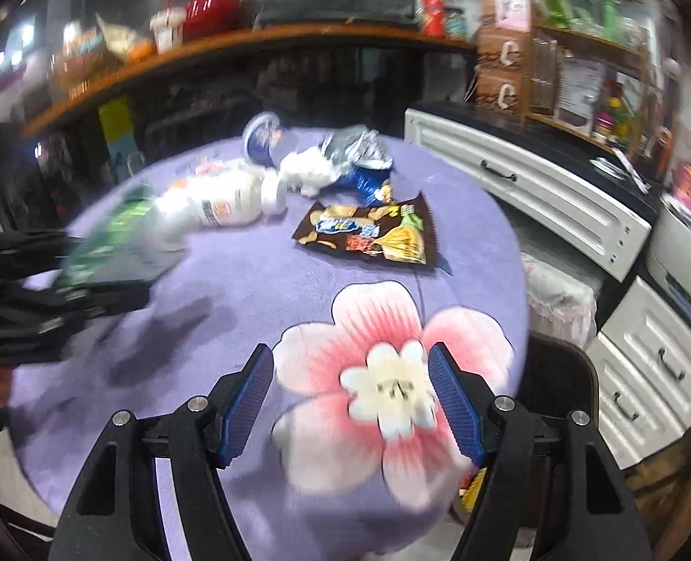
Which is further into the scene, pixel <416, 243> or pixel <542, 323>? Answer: pixel <542, 323>
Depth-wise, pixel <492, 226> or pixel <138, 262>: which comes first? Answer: pixel <138, 262>
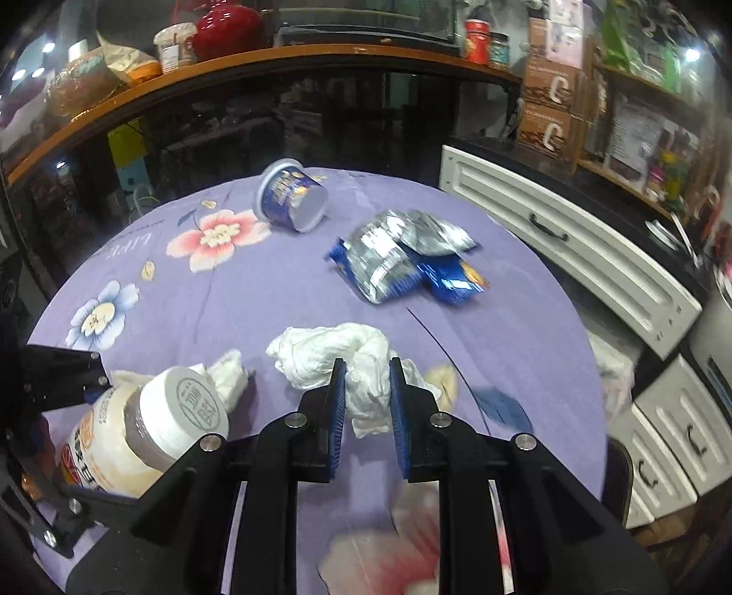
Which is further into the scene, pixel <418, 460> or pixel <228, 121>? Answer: pixel <228, 121>
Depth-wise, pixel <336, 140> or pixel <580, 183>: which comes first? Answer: pixel <580, 183>
